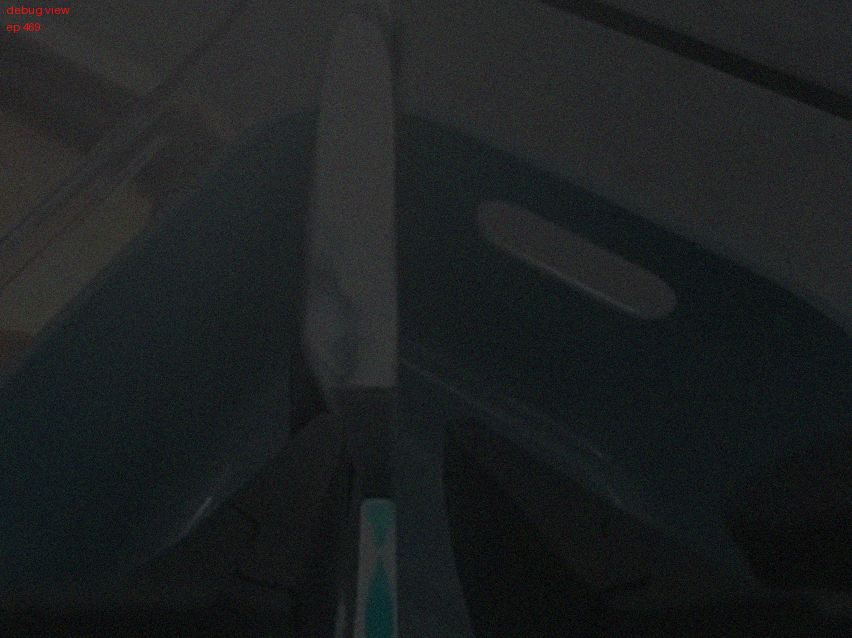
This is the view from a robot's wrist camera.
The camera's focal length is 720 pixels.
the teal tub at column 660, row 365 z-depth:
163 millimetres
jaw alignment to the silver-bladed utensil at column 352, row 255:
6 millimetres to the left, 18 millimetres up
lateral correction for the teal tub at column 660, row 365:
65 millimetres to the right
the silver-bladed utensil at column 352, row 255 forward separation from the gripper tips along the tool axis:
45 millimetres
